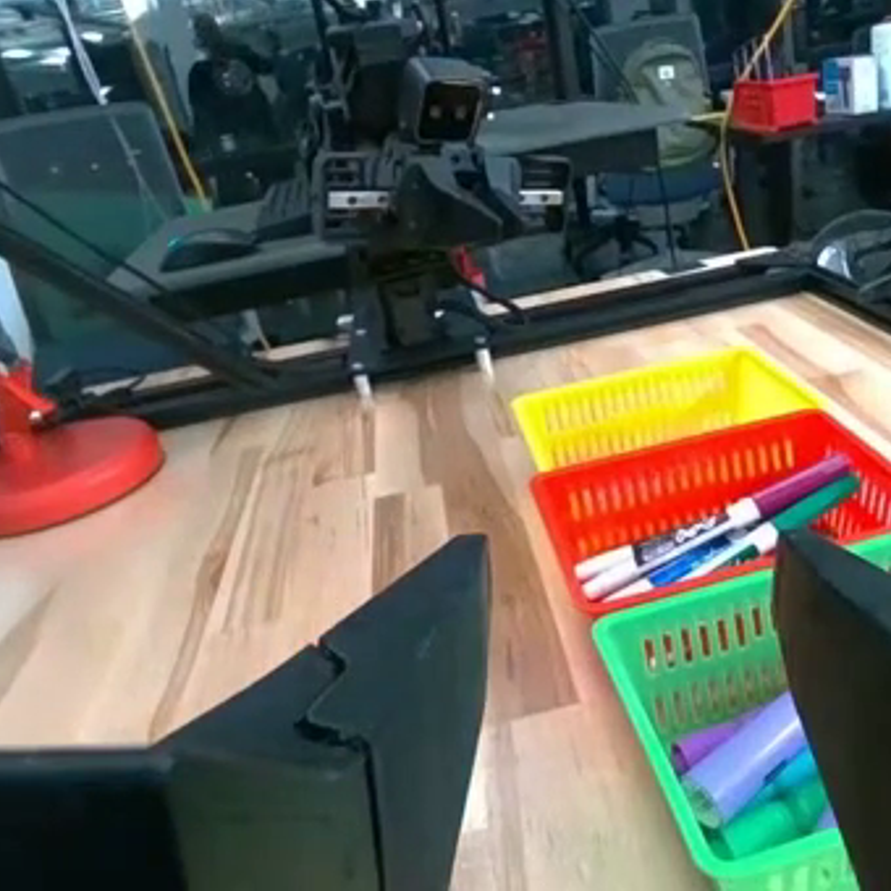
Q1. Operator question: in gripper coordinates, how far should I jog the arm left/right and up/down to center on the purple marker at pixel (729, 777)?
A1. Right 4.1 cm / down 13.7 cm

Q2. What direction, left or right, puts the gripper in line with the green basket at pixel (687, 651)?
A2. Right

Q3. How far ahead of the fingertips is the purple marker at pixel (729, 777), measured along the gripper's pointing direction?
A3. 10.6 cm

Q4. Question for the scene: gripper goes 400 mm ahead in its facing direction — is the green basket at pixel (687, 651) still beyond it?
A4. No

